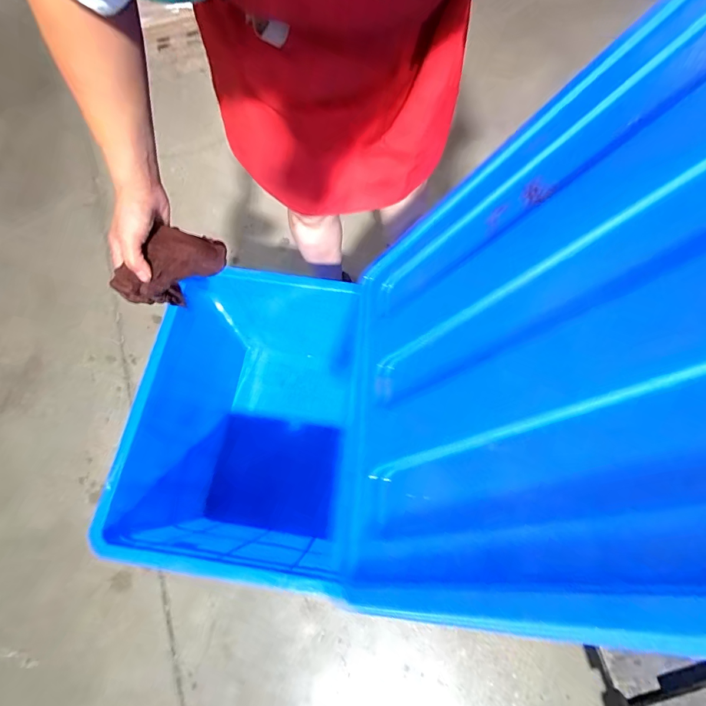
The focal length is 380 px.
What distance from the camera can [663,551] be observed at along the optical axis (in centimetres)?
20.6

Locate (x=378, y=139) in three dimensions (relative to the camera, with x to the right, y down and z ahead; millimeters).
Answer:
(40, -344, 610)

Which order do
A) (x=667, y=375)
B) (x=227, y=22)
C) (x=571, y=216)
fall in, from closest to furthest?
(x=667, y=375) < (x=571, y=216) < (x=227, y=22)

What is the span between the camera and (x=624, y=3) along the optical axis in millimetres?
1206

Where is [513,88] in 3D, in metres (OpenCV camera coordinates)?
(0.594, -0.980, 1.398)

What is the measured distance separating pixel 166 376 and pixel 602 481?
25.46 inches

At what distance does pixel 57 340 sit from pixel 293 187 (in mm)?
891

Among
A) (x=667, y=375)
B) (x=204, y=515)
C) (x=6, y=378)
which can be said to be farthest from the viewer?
(x=6, y=378)

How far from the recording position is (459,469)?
0.36 metres

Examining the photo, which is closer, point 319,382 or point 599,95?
point 599,95

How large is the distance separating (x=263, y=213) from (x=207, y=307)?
0.52 m

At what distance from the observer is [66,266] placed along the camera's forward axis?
1183 mm

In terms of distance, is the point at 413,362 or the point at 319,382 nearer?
the point at 413,362

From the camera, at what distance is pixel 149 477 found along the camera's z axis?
25.73 inches

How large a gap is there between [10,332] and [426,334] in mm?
1237

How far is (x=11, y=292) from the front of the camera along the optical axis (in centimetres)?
115.7

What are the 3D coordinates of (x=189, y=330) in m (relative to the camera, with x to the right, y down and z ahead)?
(-0.312, -0.043, 0.721)

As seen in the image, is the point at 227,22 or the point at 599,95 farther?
the point at 227,22

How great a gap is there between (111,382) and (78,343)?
165 millimetres

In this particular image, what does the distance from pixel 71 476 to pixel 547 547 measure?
109.7 cm

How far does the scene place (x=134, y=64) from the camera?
36.9cm

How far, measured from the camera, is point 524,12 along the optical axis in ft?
4.27

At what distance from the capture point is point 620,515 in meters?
0.24
